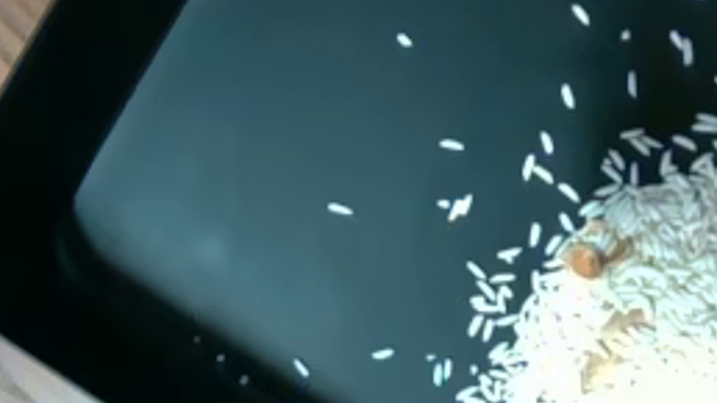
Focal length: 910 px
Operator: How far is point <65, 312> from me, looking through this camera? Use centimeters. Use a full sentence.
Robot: Measured from the camera, point <65, 312> is 25.3 centimeters away.
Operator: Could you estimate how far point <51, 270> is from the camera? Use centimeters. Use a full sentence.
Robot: Seen from the camera, point <51, 270> lies at a depth of 26.1 centimeters.
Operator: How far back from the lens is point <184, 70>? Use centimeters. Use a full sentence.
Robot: The range from the camera to point <184, 70> is 25.8 centimeters.
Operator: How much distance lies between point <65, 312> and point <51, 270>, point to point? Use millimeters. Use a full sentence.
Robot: The 3D distance between point <65, 312> and point <51, 270> comes to 15 millimeters.
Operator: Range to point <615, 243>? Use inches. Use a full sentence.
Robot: The distance from the camera to point <615, 243> is 9.2 inches.
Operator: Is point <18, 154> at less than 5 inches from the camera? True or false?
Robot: False
